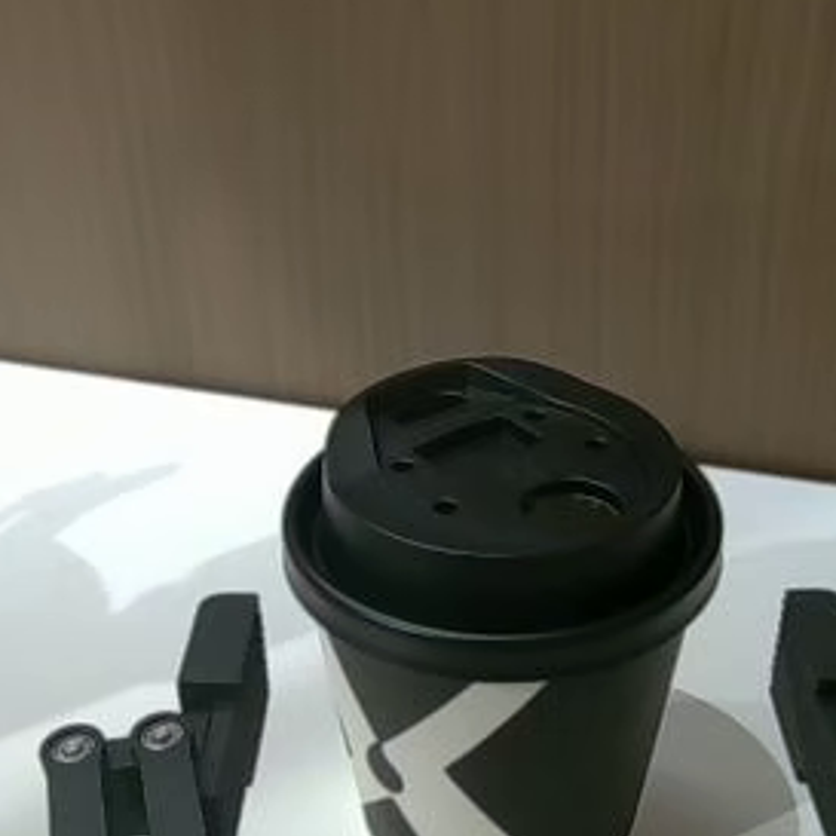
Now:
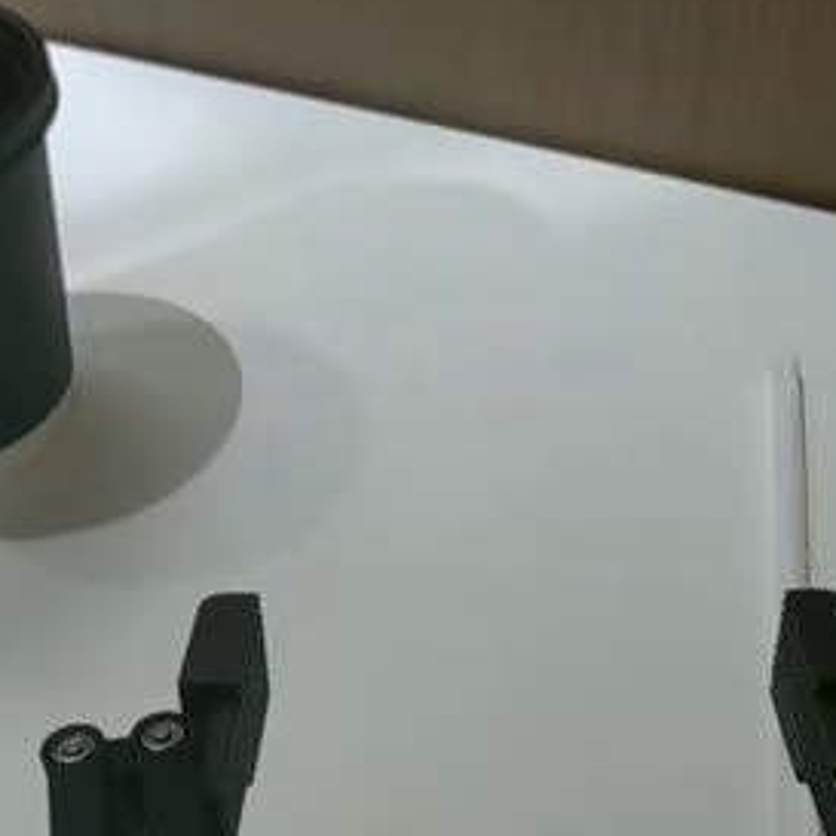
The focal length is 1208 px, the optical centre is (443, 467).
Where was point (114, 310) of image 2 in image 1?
hidden
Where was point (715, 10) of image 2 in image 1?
out of view
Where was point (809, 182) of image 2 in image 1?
out of view
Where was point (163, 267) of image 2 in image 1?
hidden
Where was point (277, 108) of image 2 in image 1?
hidden
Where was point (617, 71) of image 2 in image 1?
out of view
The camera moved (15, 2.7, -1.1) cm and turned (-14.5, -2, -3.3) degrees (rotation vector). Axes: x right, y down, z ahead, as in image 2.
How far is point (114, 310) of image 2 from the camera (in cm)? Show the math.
Same point in image 1: hidden, so can't triangulate
Depth by eye ~ 35.0 cm
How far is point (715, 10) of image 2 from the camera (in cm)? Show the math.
Same point in image 1: out of view, so can't triangulate
Depth by eye ~ 35.3 cm
